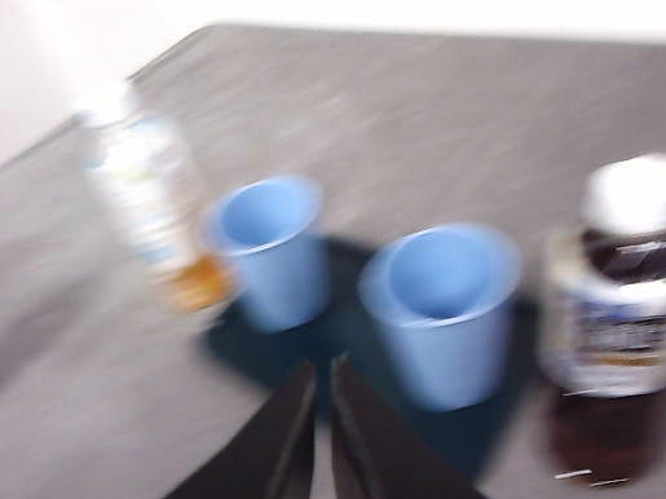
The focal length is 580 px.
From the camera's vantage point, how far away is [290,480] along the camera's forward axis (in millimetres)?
86

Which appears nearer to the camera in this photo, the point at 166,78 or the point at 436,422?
the point at 436,422

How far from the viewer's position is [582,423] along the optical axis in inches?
12.69

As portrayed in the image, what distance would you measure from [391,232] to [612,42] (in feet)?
1.242

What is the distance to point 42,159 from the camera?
818 mm

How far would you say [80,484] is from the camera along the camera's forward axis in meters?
0.435

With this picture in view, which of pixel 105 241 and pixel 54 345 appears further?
pixel 105 241

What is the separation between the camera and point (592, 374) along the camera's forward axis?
28.8cm

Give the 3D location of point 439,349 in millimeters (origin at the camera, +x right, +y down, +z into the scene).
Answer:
(64, 61, 355)

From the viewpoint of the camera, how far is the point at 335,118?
0.719 meters

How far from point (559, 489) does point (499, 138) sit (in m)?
0.366

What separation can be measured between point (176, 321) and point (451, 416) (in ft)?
0.864

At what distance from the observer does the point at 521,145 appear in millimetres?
601

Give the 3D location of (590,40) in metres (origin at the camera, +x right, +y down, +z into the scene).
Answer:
(0.307, -0.250, 0.704)

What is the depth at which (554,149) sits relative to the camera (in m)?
0.584

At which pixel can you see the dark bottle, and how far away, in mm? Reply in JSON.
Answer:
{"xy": [623, 307], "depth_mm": 252}

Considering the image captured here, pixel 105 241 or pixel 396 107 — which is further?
pixel 396 107

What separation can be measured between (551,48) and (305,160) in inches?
13.01
